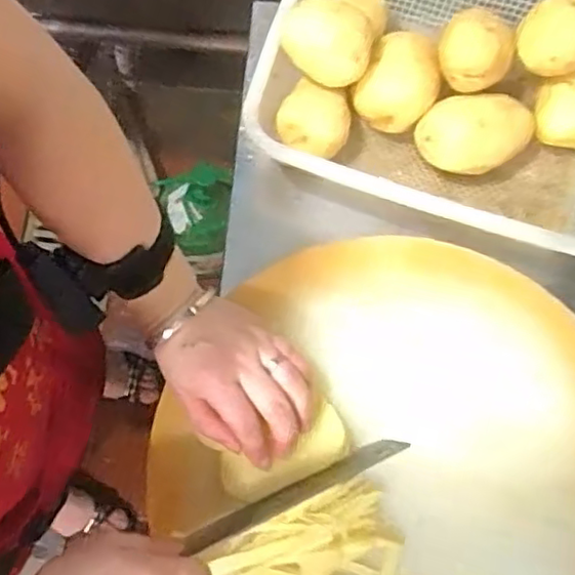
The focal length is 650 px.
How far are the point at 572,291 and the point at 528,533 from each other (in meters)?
0.194

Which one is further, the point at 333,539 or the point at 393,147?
the point at 393,147

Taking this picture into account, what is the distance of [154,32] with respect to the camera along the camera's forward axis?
82.8 centimetres

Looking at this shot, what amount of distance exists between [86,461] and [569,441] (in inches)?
35.03

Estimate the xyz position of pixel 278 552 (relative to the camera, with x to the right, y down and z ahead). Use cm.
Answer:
(-0.9, 18.2, 45.6)

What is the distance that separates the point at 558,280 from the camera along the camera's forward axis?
0.550 m

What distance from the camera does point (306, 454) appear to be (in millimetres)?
466

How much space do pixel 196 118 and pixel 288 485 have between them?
927 mm

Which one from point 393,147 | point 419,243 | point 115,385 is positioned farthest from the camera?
point 115,385

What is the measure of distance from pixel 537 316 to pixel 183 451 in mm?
274

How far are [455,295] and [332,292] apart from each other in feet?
0.291

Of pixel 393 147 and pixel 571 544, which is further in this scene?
pixel 393 147

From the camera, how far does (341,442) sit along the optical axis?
18.59 inches

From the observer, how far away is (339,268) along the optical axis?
0.495 m

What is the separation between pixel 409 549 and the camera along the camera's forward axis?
1.543ft

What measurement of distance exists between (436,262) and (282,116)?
0.549ft

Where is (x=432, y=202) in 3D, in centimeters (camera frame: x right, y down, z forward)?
(10.1, -6.2, 48.1)

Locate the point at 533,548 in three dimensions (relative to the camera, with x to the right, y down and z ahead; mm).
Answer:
(161, 175, 467)

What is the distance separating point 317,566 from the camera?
0.456m

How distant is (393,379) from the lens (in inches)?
18.93

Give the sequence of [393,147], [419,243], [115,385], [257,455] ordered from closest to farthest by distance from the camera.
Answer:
1. [257,455]
2. [419,243]
3. [393,147]
4. [115,385]

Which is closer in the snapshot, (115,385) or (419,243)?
(419,243)

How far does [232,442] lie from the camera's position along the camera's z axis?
43.6 cm
